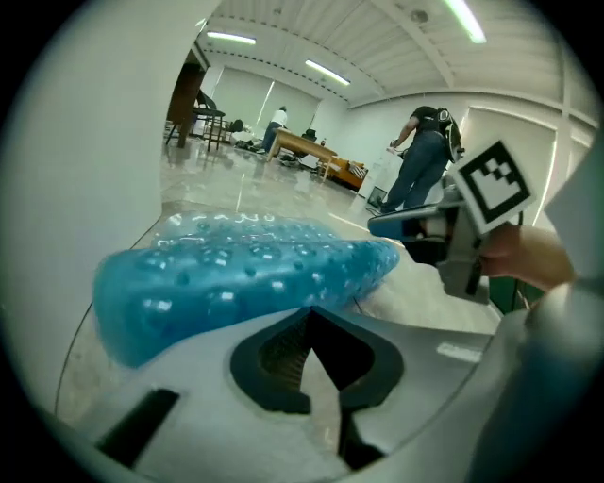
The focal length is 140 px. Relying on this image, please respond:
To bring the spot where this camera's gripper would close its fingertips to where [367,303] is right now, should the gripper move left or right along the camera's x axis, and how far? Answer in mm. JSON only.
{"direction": "right", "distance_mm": 92}

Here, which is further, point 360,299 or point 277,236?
point 277,236

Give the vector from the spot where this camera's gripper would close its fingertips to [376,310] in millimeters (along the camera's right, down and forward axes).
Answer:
(104, 61, 90)

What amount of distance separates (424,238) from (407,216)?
31 mm

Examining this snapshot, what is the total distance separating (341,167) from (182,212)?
11.254 feet

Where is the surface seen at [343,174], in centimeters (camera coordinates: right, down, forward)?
(84.1, -146.8, 301.7)

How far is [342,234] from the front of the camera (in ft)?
1.432

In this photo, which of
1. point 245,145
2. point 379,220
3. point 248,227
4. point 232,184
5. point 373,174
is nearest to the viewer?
point 379,220

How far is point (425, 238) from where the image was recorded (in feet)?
0.421

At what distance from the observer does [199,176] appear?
41.7 cm

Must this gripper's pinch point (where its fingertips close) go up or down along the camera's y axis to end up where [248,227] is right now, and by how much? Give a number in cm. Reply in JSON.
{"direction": "up", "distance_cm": 7.6}

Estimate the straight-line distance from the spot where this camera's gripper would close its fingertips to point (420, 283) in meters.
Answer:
0.432

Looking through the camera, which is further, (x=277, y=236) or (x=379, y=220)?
(x=277, y=236)

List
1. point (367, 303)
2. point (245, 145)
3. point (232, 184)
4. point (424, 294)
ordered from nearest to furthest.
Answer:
point (367, 303), point (424, 294), point (232, 184), point (245, 145)

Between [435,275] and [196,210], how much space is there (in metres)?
0.854

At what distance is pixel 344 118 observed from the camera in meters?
4.105

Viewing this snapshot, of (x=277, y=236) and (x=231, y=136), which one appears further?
(x=231, y=136)

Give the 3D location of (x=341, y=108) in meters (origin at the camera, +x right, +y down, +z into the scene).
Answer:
(1.237, -4.615, 3.888)

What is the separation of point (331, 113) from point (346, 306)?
19.419 ft

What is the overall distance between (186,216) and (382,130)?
14.512 ft

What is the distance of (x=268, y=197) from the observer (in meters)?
0.473

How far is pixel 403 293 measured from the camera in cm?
27.2

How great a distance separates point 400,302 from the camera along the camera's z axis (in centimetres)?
24.2

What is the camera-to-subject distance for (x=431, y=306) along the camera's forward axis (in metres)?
0.273

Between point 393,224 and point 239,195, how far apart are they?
40.0 centimetres

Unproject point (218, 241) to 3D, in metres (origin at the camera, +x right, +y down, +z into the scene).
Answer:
(-0.132, 0.003, 0.195)

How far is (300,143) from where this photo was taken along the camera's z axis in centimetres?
167.6
